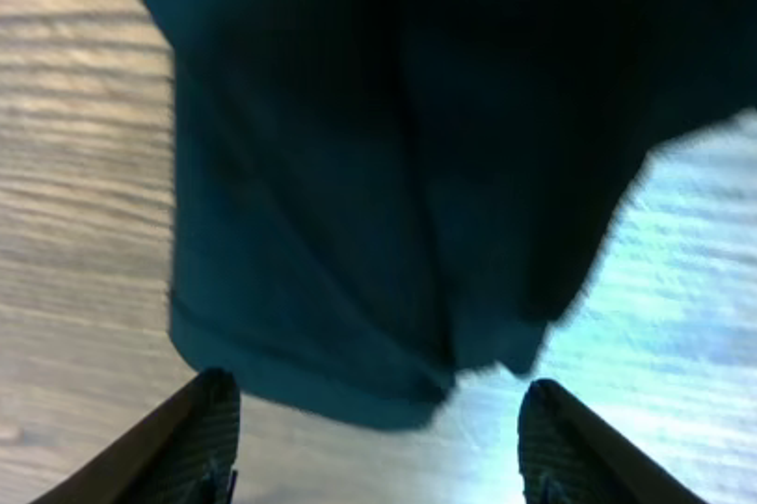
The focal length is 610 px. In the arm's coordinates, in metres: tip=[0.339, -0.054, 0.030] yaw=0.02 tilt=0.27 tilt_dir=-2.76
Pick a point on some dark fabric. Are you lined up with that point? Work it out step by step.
Dark fabric: pixel (458, 19)
Spot straight below the gripper: (424, 261)
Gap right in the image ≈ 0.003 m
Gap up in the image ≈ 0.051 m
Image right, in the arm's axes = (cos(yaw), sin(yaw)) = (cos(0.02), sin(0.02)) = (1.000, 0.020)
Image up, in the arm's axes = (-sin(yaw), cos(yaw)) = (-0.020, 1.000)
Move = gap right · image right + gap up · image up = 0.003 · (1.000, 0.020) + 0.051 · (-0.020, 1.000) = (0.002, 0.051) m
Goal = tip + move = (0.339, -0.054) + (0.002, 0.051) = (0.341, -0.003) m
Distance to move = √(0.002² + 0.051²) = 0.051 m
Lined up (within 0.02 m)? 0.051 ≥ 0.02, so no
